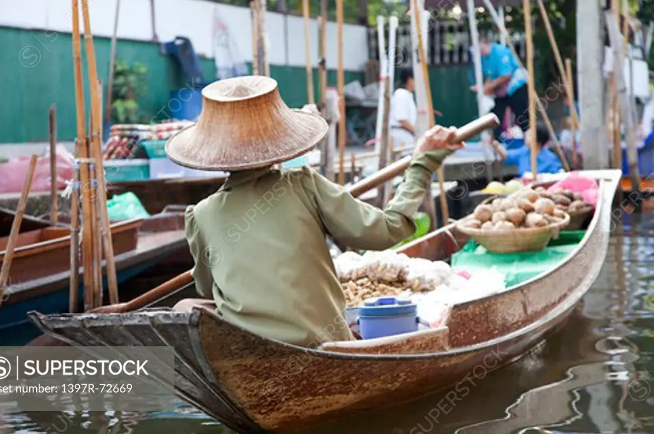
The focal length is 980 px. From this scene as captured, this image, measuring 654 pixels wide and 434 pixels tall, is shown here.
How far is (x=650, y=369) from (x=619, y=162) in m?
6.87

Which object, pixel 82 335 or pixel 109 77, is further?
pixel 109 77

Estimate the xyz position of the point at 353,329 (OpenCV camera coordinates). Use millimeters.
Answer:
(120, 504, 4392)

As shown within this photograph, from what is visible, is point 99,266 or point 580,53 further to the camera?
point 580,53

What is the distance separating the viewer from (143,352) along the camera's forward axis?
3353 millimetres

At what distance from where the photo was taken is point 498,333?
4644 millimetres

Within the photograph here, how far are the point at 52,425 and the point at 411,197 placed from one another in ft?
6.83

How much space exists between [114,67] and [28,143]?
143cm

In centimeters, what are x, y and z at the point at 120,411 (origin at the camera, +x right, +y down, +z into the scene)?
(-97, 92, 461)

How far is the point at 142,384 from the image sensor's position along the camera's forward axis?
4.77 metres

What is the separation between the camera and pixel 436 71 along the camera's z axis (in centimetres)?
1696

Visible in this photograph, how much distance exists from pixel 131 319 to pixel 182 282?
110 cm

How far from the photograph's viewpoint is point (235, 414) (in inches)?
142

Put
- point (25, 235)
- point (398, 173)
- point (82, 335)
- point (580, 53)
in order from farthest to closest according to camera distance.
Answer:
point (580, 53)
point (25, 235)
point (398, 173)
point (82, 335)

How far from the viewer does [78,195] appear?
4798 millimetres

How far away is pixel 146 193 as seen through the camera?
896 cm

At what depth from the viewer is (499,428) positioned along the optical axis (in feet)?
13.8

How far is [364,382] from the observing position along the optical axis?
3.77m

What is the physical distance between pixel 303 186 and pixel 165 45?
396 inches

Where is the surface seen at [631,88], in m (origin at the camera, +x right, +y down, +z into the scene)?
(4.17, -1.76, 13.45)

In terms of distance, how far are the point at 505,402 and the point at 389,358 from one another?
1089 mm

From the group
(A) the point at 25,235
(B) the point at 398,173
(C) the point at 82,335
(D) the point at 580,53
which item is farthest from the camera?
(D) the point at 580,53

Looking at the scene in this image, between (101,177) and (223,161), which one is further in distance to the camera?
(101,177)
